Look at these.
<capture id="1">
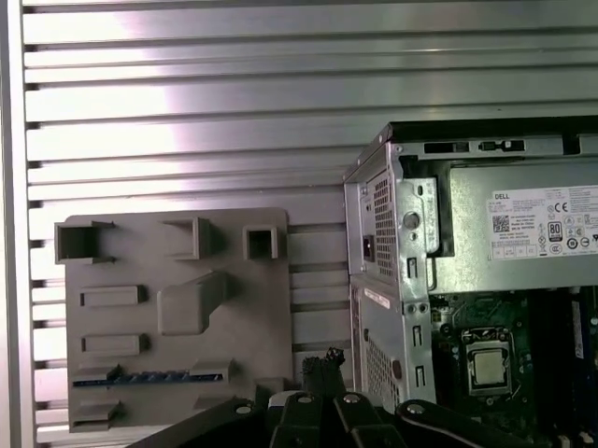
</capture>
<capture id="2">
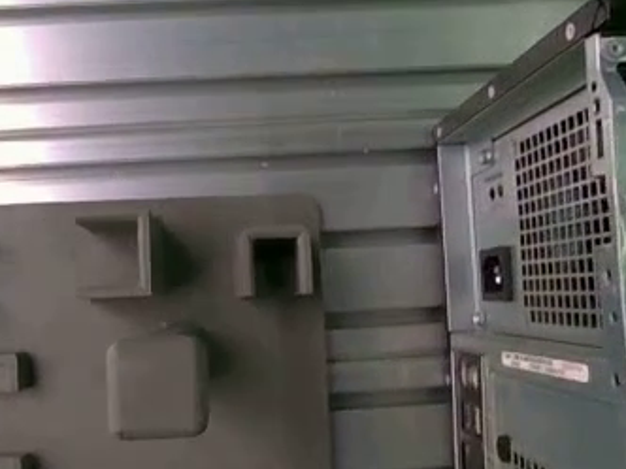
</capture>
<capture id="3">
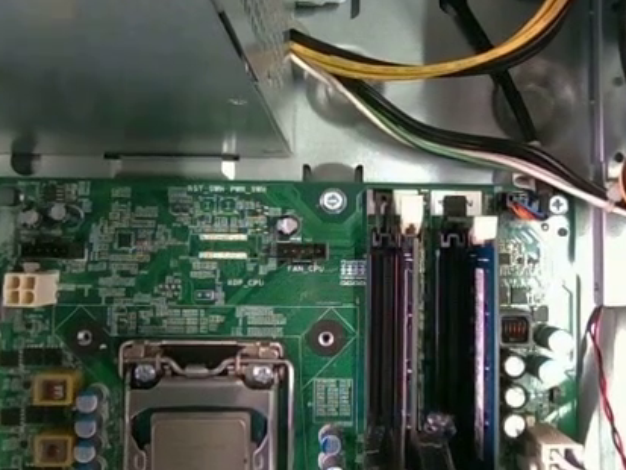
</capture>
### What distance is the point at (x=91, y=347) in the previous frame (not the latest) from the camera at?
34 centimetres

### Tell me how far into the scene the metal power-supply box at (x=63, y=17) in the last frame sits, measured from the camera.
8 centimetres

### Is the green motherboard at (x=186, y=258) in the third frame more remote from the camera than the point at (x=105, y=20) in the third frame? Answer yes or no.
yes

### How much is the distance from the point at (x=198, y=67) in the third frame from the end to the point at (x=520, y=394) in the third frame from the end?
46 centimetres

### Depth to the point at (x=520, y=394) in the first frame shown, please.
36 centimetres

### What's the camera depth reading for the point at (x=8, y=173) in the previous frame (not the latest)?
35 centimetres

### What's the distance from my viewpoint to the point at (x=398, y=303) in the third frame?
18 centimetres

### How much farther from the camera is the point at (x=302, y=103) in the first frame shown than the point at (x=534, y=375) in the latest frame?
20 centimetres

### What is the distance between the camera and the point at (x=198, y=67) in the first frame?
38 centimetres

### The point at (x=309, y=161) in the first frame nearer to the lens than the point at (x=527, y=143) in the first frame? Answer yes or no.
no

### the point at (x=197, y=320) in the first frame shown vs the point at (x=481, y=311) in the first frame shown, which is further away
the point at (x=481, y=311) in the first frame shown

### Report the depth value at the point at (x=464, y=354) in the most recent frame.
18 centimetres

